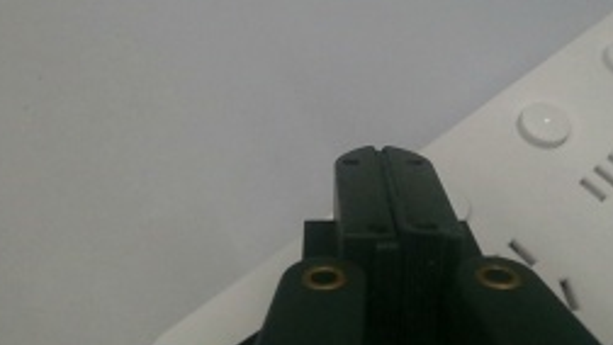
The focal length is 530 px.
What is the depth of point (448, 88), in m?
0.202
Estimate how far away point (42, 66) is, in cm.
20.7
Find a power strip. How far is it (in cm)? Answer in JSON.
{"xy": [602, 168], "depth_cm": 14.5}
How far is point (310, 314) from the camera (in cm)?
6.2
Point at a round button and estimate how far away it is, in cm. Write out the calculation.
Pixel: (543, 125)
Edge pixels: (526, 108), (561, 142)
Apparent span = sqrt((561 - 526)^2 + (142 - 108)^2) = 49 px
Physical span ≈ 1.4 cm
Depth = focal length * physical span / apparent span = 530 * 1.4 / 49 = 15.1 cm
